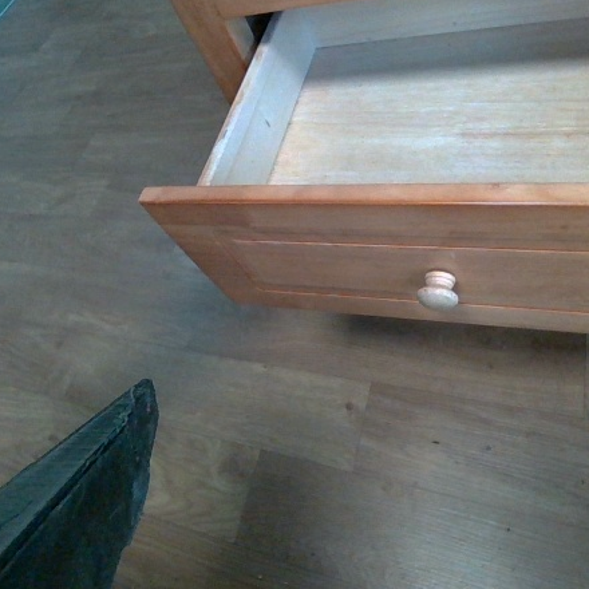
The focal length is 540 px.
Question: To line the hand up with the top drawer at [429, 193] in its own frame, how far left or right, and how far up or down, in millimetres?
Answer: It's 45 millimetres right and 29 millimetres down in the gripper's frame.

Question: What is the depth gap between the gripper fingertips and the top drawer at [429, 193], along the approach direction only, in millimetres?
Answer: Still 175 millimetres.

